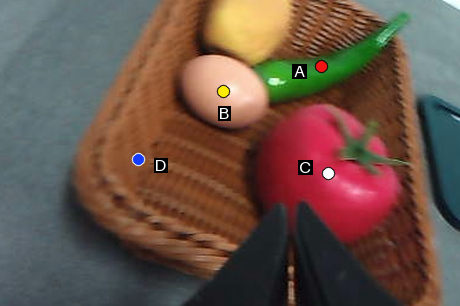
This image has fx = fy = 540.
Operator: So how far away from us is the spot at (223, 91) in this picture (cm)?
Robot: 33.8 cm.
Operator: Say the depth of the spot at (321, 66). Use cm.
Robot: 42.0 cm.
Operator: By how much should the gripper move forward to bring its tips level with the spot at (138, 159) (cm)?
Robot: 16.3 cm.
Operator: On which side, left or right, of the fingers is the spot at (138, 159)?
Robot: Left.
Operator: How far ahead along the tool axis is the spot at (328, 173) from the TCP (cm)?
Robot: 14.9 cm.
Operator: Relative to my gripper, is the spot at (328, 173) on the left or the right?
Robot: Right.
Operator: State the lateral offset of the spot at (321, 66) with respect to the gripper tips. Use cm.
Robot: 2.2 cm right.
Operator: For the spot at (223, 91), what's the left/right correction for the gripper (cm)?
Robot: 4.3 cm left.
